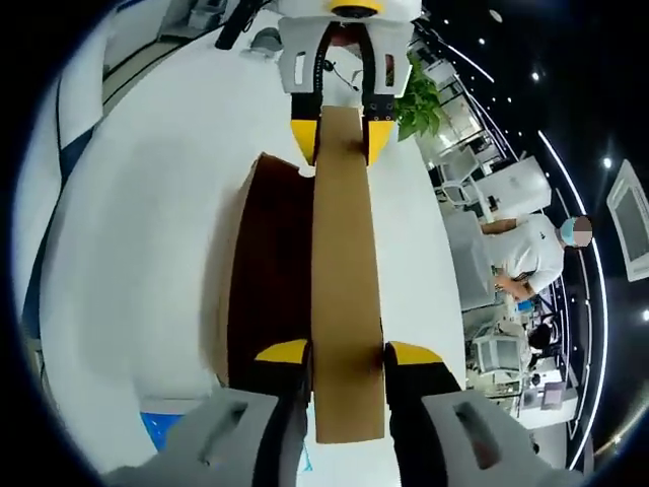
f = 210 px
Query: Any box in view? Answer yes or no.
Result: yes
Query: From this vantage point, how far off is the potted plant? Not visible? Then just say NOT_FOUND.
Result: 435 mm
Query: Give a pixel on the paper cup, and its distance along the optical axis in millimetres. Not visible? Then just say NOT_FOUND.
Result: NOT_FOUND
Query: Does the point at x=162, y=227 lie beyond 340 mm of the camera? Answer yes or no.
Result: no
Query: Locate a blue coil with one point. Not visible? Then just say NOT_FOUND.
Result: NOT_FOUND
